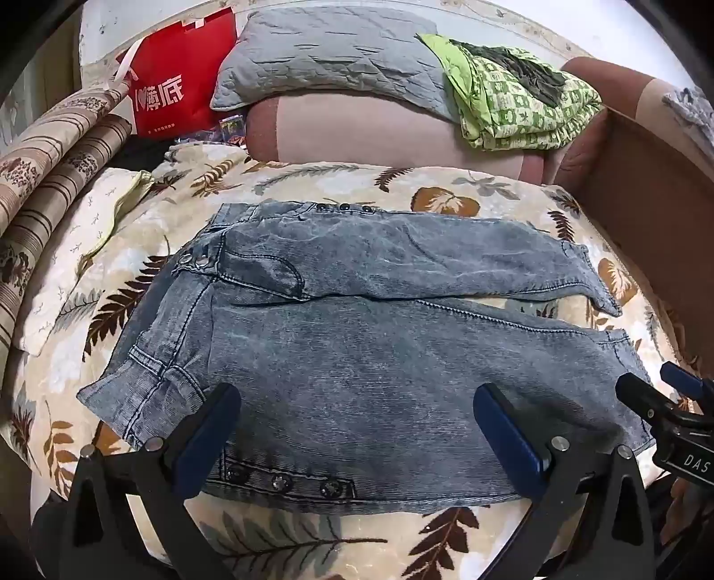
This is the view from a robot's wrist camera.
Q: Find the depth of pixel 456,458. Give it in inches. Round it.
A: 6 in
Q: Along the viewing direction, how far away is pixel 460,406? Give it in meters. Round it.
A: 0.19 m
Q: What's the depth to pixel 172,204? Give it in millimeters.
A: 361 mm
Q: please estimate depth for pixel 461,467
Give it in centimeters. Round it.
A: 16 cm
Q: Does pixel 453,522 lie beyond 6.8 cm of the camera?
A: Yes
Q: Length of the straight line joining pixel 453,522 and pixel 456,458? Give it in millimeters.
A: 51 mm
